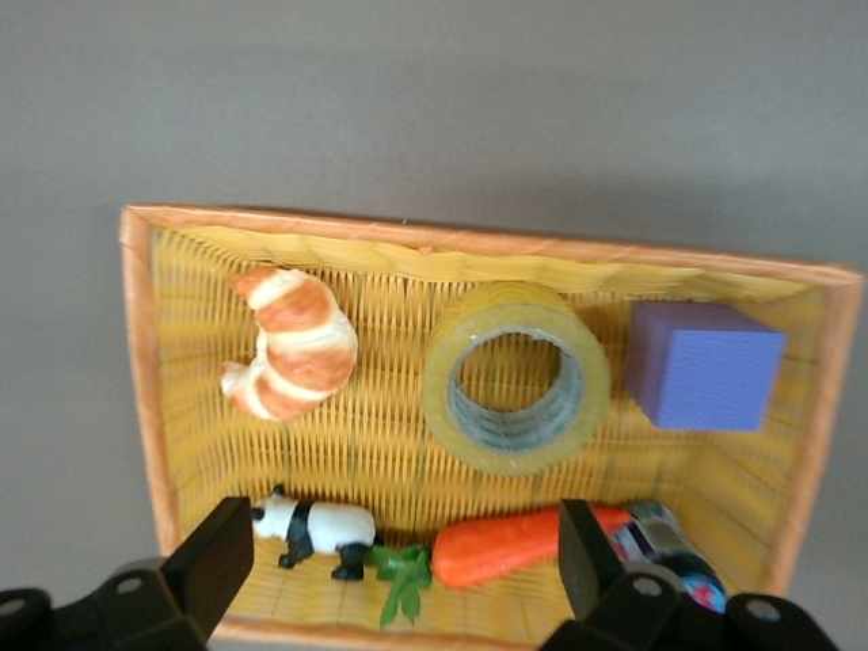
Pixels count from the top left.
[request] Please identify whether the croissant or the toy carrot is closer to the gripper's fingertips.
[reply] The croissant.
[request] Hey, in this wrist-cam shot, is the basket at pixel (739, 491) down or up from the purple cube at pixel (703, 360)?
[reply] Down.
[request] To end up at the basket at pixel (739, 491), should the croissant be nudged left or right?
[reply] Right.
[request] Starting from the tape, which way in the image do you go to reach the toy carrot: up or down?
[reply] Down.
[request] From the camera's viewpoint, is the purple cube at pixel (703, 360) to the left of the gripper?
[reply] Nope.
[request] If someone slid the croissant over to the small bottle, would it travel up or down in the frame?
[reply] Down.
[request] Which way across the photo must the croissant be dragged so that it reaches the small bottle? Answer right or left.
[reply] Right.
[request] Are my jaws positioned on the left of the tape?
[reply] Yep.
